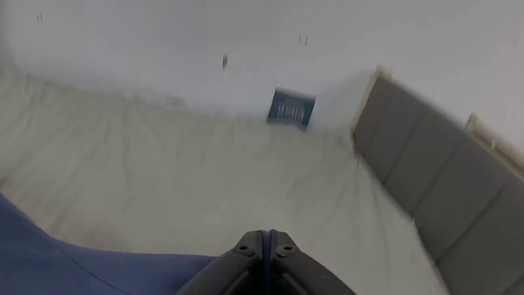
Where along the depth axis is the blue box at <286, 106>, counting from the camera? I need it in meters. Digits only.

0.965

